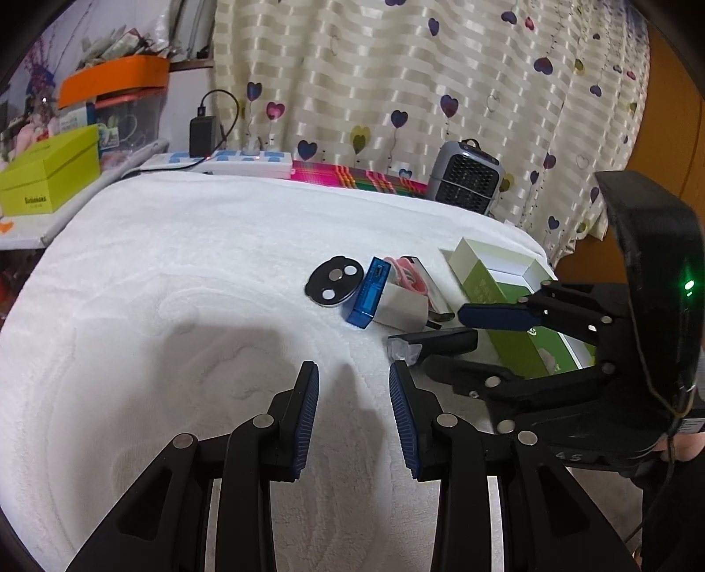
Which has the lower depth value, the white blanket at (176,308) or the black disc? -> The white blanket, it seems.
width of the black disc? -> Looks like 4.6 centimetres.
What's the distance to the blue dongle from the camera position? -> About 19.3 centimetres from the camera.
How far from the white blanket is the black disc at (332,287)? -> I'd say 11.6 centimetres.
